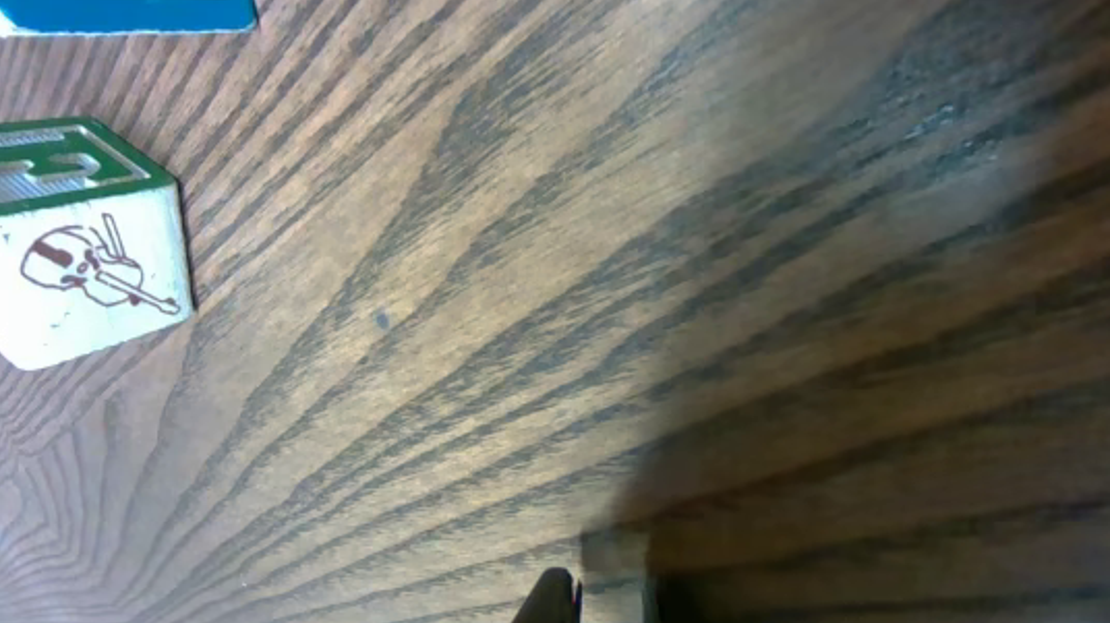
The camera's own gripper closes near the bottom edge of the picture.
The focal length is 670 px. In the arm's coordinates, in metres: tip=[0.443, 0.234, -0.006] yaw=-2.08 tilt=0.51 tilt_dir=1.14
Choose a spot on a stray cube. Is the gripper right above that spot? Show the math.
Stray cube: pixel (83, 284)
Where the gripper would land: (645, 587)
Error right in the picture ≈ -0.101 m
Error up in the picture ≈ 0.033 m
Picture right, in the arm's axes = (cos(yaw), sin(yaw)) = (cos(-2.08), sin(-2.08)) = (-0.487, -0.873)
Picture up, in the arm's axes = (-sin(yaw), cos(yaw)) = (0.873, -0.487)
Move = error right × picture right + error up × picture up = -0.101 × (-0.487, -0.873) + 0.033 × (0.873, -0.487) = (0.078, 0.072) m
Target = tip + move = (0.443, 0.234) + (0.078, 0.072) = (0.521, 0.306) m
Length of the move = √(0.078² + 0.072²) = 0.106 m
Lined up (within 0.02 m)? 0.106 ≥ 0.02, so no
